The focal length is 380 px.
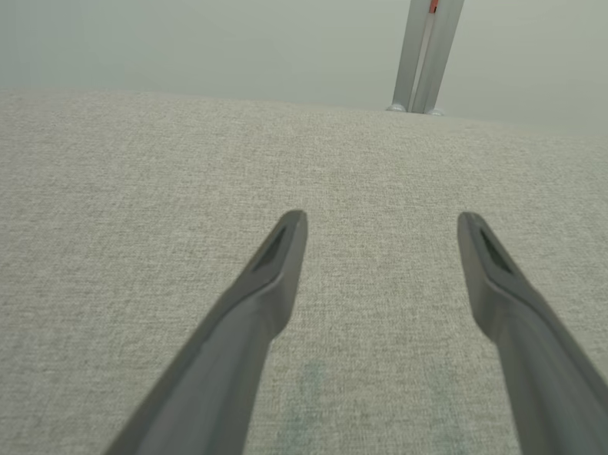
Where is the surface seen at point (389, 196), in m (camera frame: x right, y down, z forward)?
(0.053, -0.019, 0.225)

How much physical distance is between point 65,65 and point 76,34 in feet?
0.189

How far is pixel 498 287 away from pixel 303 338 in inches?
3.90

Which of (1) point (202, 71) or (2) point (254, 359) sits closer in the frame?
(2) point (254, 359)

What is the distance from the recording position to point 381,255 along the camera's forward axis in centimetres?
19.0

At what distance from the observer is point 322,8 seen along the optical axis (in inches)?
21.26

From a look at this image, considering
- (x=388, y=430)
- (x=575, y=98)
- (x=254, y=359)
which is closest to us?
(x=254, y=359)

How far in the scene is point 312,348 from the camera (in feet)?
0.508

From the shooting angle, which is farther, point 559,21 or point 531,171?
point 559,21

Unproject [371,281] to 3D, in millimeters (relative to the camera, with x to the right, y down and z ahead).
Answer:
(32, 26, 178)

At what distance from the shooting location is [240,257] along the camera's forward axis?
18.9 cm

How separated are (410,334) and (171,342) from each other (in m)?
0.096

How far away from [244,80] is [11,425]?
1.885 feet

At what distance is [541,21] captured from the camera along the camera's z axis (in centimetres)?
51.5

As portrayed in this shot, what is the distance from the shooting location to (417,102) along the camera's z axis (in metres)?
0.629

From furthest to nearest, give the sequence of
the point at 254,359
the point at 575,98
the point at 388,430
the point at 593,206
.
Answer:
the point at 575,98 > the point at 593,206 > the point at 388,430 > the point at 254,359

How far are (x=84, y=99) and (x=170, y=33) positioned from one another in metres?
0.318

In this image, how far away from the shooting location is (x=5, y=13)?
572 mm

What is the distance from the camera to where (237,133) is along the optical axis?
0.282 metres

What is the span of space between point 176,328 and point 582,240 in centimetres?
22.0

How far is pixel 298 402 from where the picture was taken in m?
0.141

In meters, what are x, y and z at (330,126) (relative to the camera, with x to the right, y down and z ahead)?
(0.021, -0.082, 0.300)
